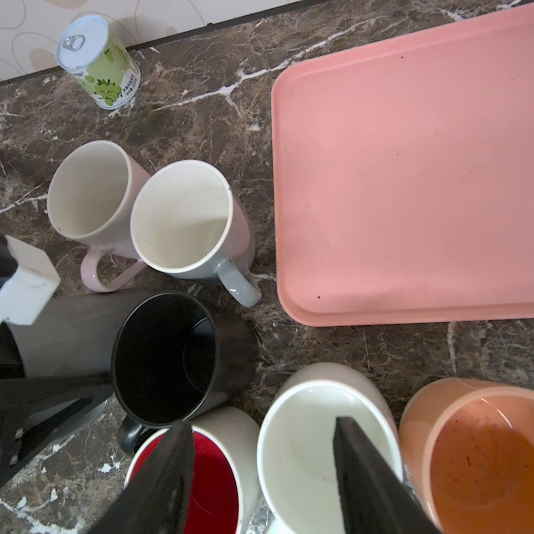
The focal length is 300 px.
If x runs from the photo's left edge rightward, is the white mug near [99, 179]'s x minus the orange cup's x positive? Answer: no
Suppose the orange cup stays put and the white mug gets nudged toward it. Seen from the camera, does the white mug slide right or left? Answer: right
